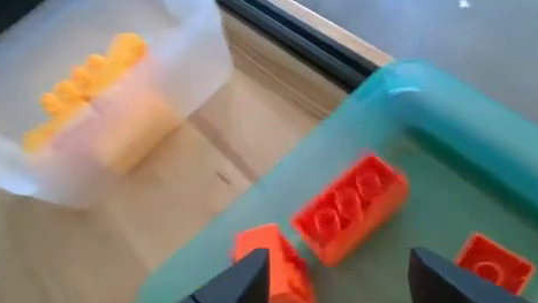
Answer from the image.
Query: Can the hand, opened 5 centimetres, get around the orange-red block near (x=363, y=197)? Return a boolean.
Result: true
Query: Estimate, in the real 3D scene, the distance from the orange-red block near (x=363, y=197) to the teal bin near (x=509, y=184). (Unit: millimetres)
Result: I get 79 millimetres.
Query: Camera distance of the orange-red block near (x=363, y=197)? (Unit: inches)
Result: Its depth is about 8.2 inches.
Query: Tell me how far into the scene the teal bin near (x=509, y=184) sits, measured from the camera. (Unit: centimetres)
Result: 20.3 centimetres from the camera.
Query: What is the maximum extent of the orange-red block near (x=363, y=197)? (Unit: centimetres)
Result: around 6.4 centimetres
